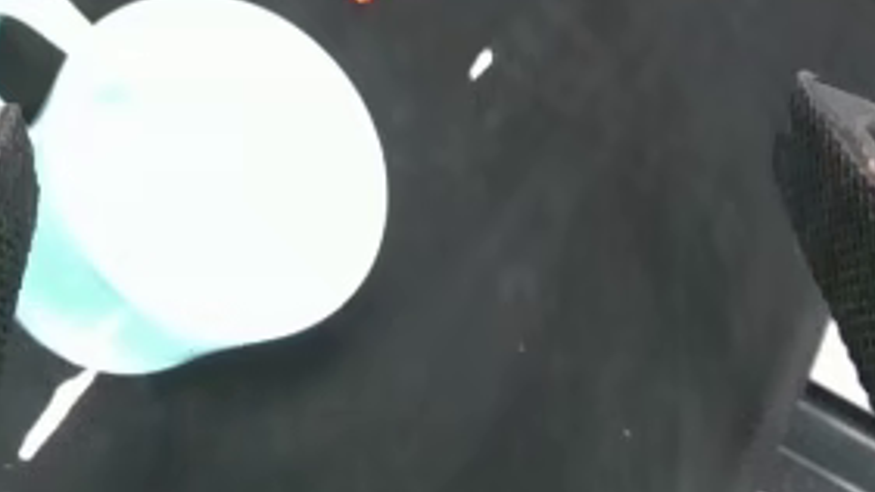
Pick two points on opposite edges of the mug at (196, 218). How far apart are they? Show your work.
True span ≈ 7.6 cm
Endpoints: (123, 8), (241, 346)
Span in pixels = √((241 − 123)² + (346 − 8)²) = 358 px
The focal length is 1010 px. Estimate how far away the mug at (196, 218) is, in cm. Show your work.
Distance from the camera = focal length × true span / span in pixels = 1010 × 7.6 / 358 = 21.4 cm
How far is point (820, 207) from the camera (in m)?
0.110
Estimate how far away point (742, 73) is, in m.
0.471
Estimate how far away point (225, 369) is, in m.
0.297
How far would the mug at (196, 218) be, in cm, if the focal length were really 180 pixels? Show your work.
Distance from the camera = focal length × true span / span in pixels = 180 × 7.6 / 358 = 3.8 cm
